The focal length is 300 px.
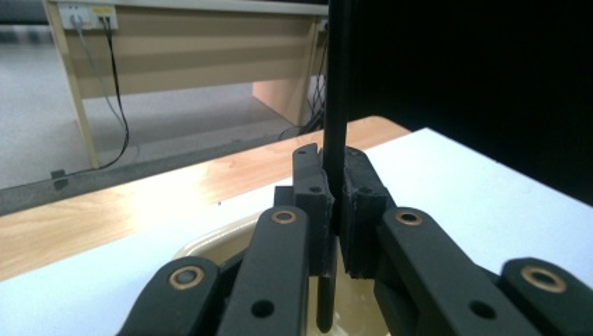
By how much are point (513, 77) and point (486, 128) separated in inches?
6.89

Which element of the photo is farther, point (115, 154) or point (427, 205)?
point (115, 154)

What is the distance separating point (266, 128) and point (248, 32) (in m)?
0.589

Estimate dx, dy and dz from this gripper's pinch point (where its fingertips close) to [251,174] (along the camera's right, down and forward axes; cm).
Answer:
(-6.8, 0.6, 27.4)

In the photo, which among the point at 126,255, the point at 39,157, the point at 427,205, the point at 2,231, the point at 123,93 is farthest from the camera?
the point at 39,157

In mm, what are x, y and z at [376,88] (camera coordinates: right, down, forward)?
(353, -348, 1332)

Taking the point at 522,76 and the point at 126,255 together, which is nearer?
the point at 126,255

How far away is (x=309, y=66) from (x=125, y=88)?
3.085 ft

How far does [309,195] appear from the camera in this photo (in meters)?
0.081

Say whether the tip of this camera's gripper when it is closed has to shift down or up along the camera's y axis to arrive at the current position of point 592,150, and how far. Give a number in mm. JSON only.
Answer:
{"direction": "up", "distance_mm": 50}

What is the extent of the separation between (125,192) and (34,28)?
3988 millimetres

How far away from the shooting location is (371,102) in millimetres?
1372

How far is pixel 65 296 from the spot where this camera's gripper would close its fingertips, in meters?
0.215

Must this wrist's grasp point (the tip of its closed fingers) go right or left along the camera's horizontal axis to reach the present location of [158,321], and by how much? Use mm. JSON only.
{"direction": "left", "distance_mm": 33}

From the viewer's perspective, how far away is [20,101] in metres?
1.833

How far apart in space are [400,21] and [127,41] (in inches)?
42.07

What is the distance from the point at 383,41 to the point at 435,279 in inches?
53.23

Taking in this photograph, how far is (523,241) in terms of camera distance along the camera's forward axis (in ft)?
1.036

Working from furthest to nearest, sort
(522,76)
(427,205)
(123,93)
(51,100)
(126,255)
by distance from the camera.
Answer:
(51,100)
(123,93)
(522,76)
(427,205)
(126,255)

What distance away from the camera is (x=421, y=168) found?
0.410 m

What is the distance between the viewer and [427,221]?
0.074m

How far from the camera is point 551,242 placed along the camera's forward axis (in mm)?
319

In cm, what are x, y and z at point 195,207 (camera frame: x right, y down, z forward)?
(-10.7, 4.2, 32.1)

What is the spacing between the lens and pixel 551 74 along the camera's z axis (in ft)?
2.854

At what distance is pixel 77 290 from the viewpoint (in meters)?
0.213

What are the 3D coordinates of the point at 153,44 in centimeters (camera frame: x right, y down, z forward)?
(-58.7, -50.8, 123.6)

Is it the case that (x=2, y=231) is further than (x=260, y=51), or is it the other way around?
(x=260, y=51)
